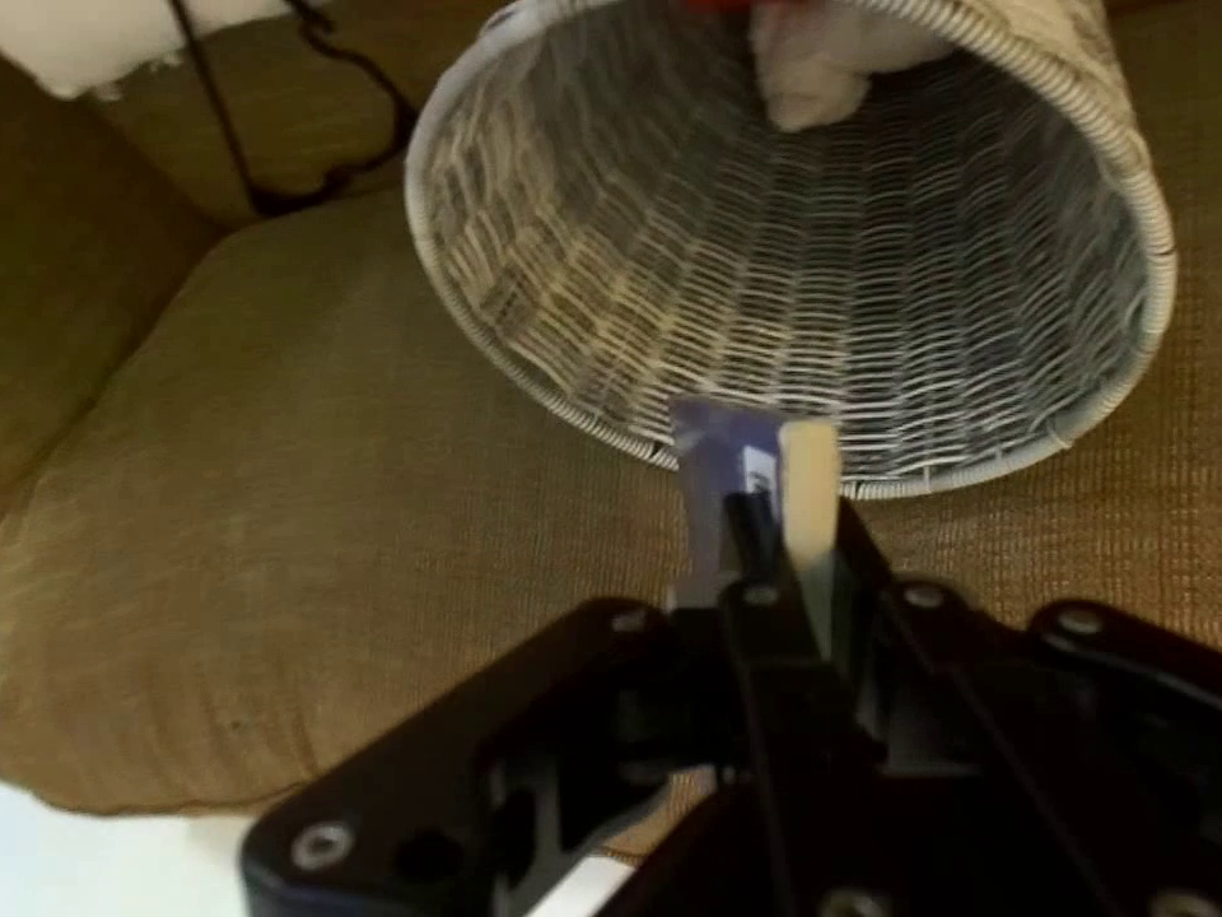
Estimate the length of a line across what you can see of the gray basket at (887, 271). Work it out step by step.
Physical size ≈ 26.1 cm
Opposite edges: (419, 248), (1172, 248)
Size in the image = 1172 - 419 = 753 px
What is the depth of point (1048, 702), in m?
0.098
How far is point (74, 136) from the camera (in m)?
0.730
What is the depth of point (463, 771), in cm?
9.3
